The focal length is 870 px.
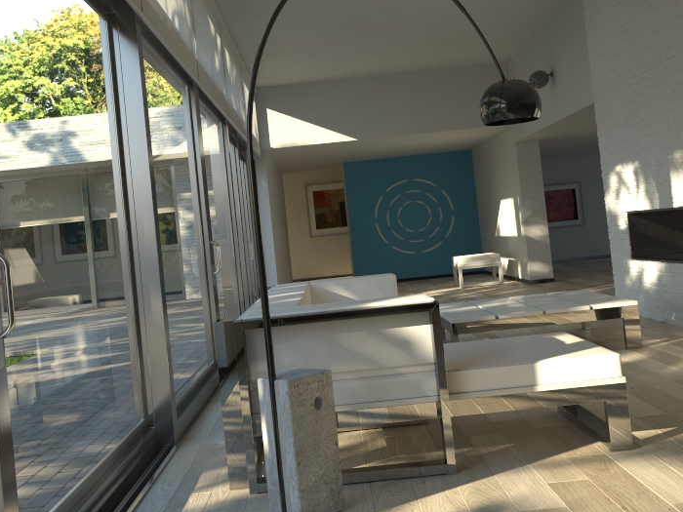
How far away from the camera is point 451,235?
602 inches

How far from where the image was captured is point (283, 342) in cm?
333

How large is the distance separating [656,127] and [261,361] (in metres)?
4.34

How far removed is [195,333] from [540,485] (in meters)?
2.77

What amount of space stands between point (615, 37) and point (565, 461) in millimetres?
4806

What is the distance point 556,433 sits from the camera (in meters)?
3.72

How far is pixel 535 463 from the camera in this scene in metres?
3.31

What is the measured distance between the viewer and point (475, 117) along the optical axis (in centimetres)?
1180

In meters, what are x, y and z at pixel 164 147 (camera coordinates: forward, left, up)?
(4.80, 0.99, 0.61)

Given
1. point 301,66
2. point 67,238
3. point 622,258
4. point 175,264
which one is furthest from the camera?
point 301,66

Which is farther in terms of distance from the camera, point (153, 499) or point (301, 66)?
point (301, 66)

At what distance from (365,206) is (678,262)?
29.9ft

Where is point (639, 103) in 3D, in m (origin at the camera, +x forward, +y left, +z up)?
(6.75, -2.33, 1.19)

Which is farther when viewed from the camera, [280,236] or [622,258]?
[280,236]

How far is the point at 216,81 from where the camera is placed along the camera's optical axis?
7.11 meters

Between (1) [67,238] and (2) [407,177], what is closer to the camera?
(1) [67,238]

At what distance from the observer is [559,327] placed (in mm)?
7135

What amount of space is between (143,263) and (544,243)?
858 centimetres

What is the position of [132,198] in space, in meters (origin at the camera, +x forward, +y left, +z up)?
(4.12, 1.00, 0.28)

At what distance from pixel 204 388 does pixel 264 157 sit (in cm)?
694

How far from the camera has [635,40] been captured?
6.69 m

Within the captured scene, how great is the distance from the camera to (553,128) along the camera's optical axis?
10.4 meters

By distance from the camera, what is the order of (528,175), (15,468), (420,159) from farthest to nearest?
(420,159) > (528,175) > (15,468)
